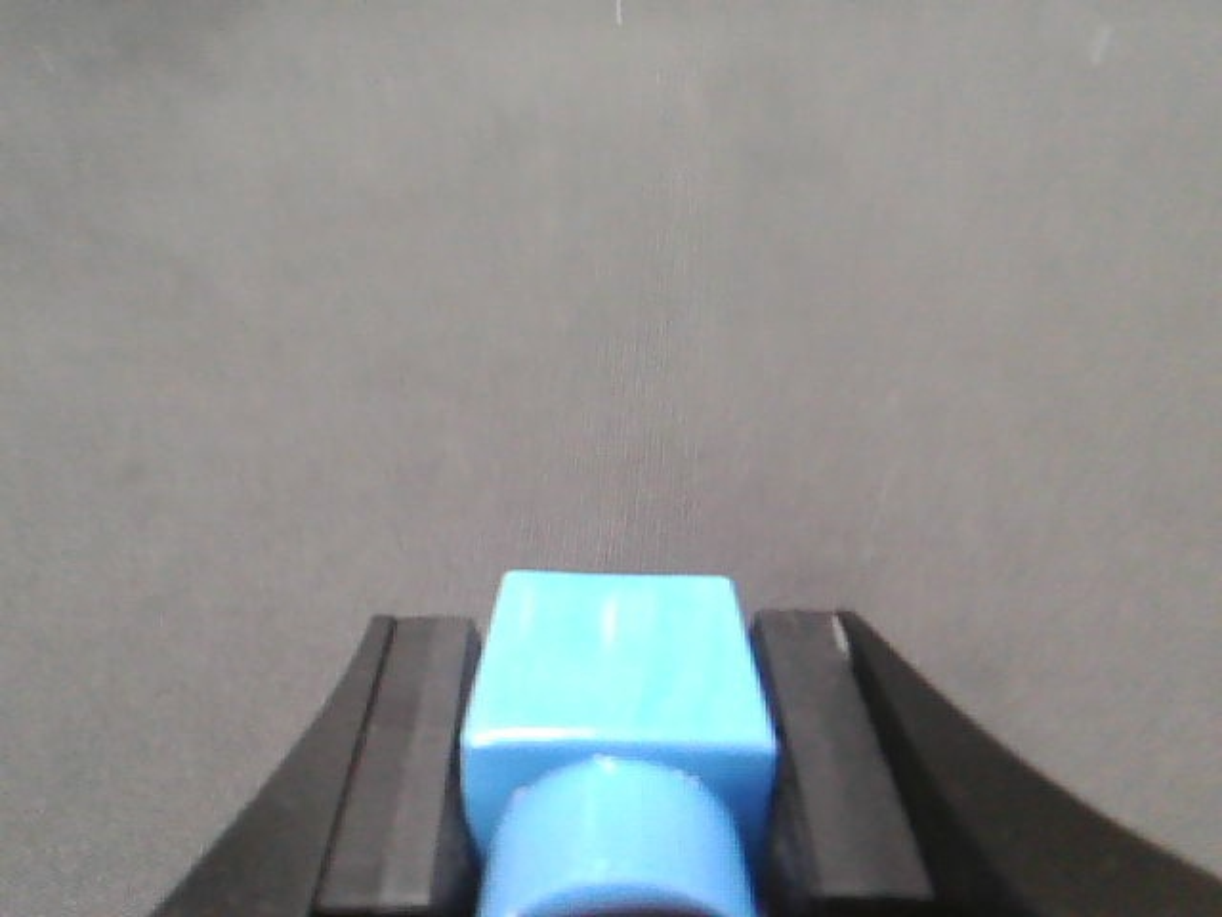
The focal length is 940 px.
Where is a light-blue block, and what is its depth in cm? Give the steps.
Pixel: (621, 667)
Endpoints: (465, 714), (765, 707)
Span in the image = √((765 - 465)² + (714 - 707)²) = 300 px
Physical span ≈ 3.0 cm
Depth = focal length · physical span / span in the image = 940 · 3.0 / 300 = 9.4 cm
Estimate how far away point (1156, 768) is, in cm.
31.1
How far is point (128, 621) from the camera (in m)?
0.379
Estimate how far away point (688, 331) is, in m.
0.458
